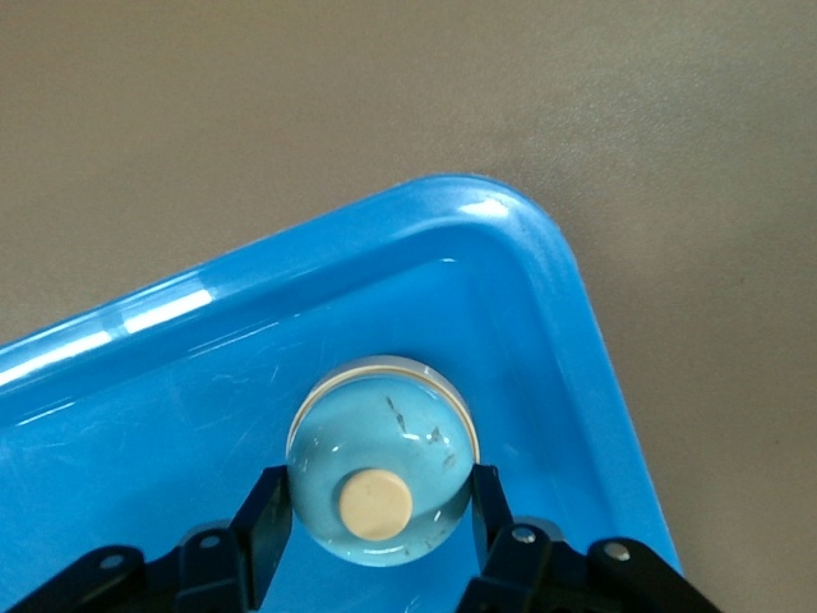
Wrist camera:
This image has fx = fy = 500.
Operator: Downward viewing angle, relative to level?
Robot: 84°
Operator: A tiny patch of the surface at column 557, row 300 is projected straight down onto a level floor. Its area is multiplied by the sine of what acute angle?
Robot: 86°
